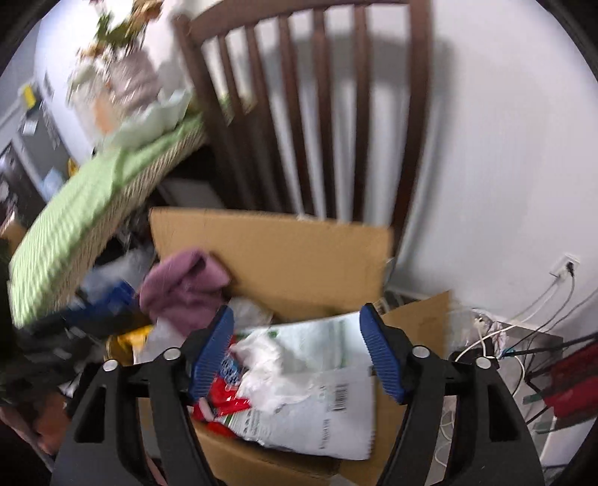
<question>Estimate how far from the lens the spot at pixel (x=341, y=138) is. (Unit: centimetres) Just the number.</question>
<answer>31.5</answer>
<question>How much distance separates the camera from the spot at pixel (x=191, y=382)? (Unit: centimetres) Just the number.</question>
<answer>6.1</answer>
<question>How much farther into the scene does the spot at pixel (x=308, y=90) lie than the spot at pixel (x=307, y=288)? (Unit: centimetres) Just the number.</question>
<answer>5.8</answer>
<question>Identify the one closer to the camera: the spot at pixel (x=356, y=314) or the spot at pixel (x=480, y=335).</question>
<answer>spot at pixel (x=356, y=314)</answer>
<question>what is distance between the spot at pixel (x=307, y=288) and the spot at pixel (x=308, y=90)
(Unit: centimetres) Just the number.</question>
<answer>27.1</answer>
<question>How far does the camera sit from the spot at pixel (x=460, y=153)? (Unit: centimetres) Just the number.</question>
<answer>32.3</answer>
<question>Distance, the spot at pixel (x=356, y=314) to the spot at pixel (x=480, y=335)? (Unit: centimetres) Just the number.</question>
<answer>70.4</answer>
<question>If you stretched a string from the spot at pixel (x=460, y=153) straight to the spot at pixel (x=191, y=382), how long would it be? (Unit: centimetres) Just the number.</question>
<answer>48.0</answer>
